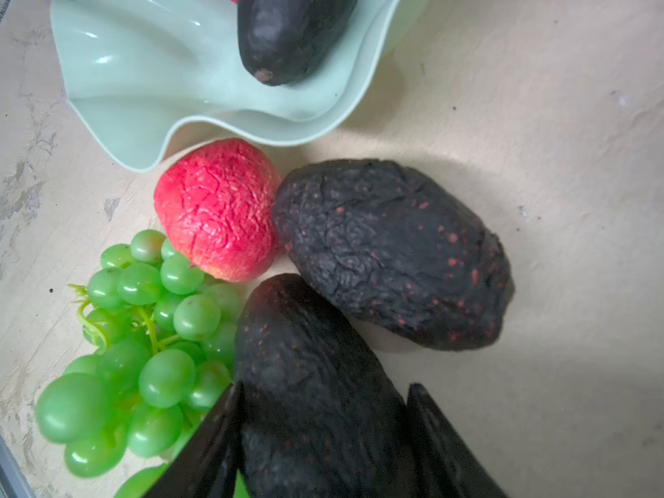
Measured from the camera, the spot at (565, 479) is 98 mm away.
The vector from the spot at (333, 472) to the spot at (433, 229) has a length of 64 mm.
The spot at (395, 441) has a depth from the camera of 79 mm.
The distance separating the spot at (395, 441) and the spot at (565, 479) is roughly 68 mm.
